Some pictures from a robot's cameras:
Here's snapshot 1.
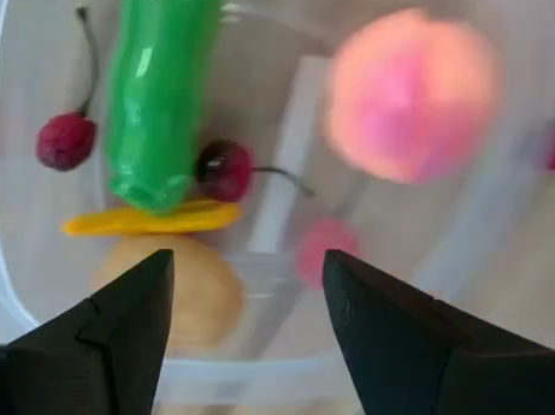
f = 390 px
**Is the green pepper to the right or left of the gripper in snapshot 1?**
Left.

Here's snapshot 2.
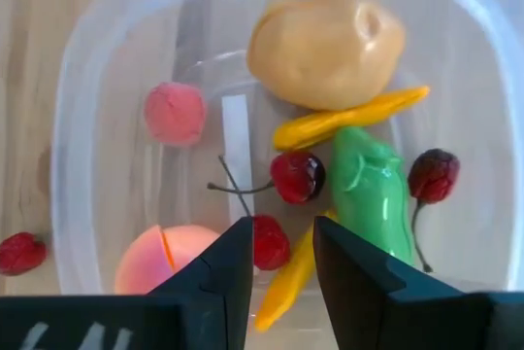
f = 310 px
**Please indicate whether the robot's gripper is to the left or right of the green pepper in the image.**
Left.

